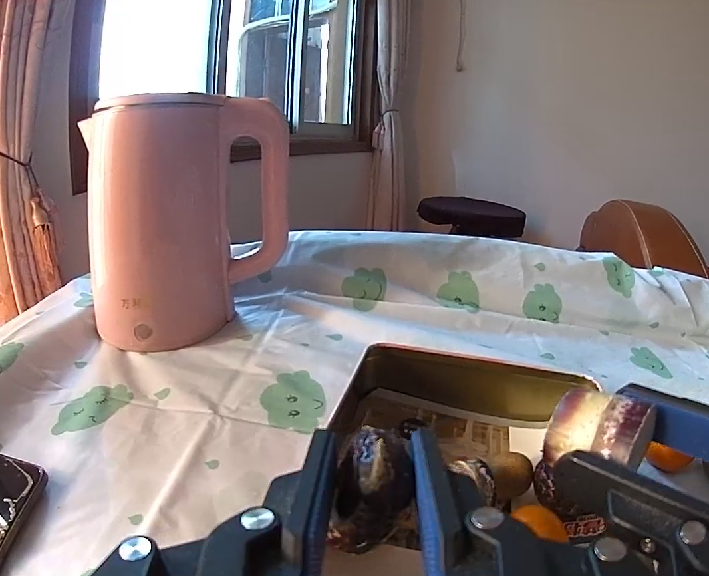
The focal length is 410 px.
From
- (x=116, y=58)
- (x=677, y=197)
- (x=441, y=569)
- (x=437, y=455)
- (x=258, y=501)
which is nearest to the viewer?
(x=441, y=569)

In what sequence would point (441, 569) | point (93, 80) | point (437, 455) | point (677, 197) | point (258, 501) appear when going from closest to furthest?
point (441, 569), point (437, 455), point (258, 501), point (93, 80), point (677, 197)

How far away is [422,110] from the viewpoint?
8.072 ft

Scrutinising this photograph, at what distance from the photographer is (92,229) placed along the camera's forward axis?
29.5 centimetres

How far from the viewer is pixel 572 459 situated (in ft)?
0.308

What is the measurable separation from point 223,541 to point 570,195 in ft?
8.644

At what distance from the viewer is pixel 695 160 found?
5.803ft

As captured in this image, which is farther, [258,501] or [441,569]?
[258,501]

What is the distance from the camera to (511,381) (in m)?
0.237

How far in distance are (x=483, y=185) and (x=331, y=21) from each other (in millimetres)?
1374

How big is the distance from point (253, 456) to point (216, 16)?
152.2 centimetres

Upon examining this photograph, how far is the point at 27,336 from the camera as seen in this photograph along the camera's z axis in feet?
0.901

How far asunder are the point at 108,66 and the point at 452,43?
2089 millimetres

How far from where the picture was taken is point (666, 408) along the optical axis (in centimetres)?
10.0

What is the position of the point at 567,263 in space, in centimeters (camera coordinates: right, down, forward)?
(24.4, -3.4, 42.4)

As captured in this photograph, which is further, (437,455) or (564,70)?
(564,70)

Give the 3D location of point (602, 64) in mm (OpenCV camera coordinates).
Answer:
(1462, -1424, 1871)

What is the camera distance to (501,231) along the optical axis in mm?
2020

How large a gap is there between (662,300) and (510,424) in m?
0.311

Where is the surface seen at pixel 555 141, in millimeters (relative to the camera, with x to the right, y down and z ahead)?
(1205, -936, 2171)

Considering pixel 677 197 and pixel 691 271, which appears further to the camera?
pixel 677 197

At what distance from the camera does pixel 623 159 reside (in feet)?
6.583

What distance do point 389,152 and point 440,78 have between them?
664 millimetres
